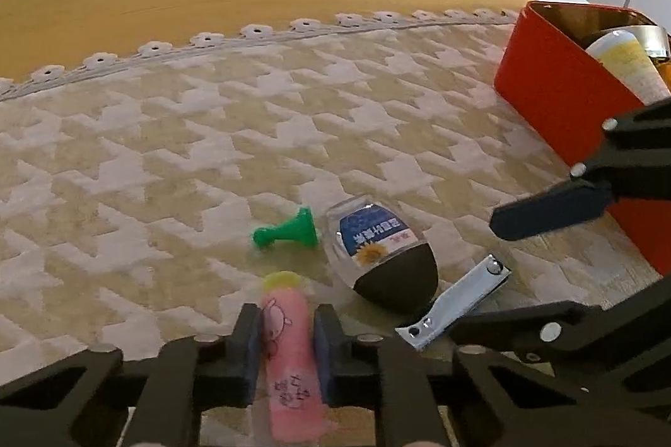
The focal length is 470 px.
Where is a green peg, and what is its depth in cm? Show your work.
Location: (299, 228)
Edge pixels: (253, 242), (314, 225)
Size in the image = √((314 - 253)² + (242 - 225)²) = 63 px
True size ≈ 2.6 cm
Depth = focal length · true size / size in the image = 470 · 2.6 / 63 = 19.4 cm
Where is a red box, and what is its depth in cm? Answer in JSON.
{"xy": [562, 91], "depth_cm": 23.8}
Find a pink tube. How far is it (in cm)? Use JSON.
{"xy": [296, 418], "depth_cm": 13.2}
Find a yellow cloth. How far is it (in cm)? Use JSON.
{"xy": [125, 6], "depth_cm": 32.2}
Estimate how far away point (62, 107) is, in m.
0.24
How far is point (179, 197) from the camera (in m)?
0.21
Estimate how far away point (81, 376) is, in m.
0.08
